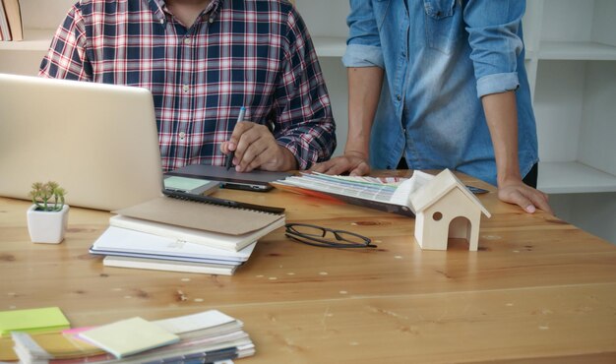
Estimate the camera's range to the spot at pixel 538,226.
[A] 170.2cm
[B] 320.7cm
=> A
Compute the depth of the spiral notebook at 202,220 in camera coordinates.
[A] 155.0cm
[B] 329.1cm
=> A
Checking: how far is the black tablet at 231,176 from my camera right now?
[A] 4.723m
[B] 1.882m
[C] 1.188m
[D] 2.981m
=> B
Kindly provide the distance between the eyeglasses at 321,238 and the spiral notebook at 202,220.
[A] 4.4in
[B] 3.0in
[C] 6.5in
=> C
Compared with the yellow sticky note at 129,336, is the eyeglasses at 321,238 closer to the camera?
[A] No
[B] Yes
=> A
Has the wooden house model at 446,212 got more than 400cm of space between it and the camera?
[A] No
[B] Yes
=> A
